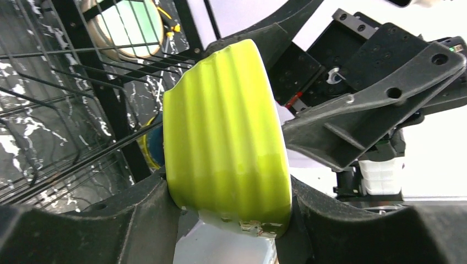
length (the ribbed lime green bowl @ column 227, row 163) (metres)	0.08
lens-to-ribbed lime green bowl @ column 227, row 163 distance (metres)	0.09
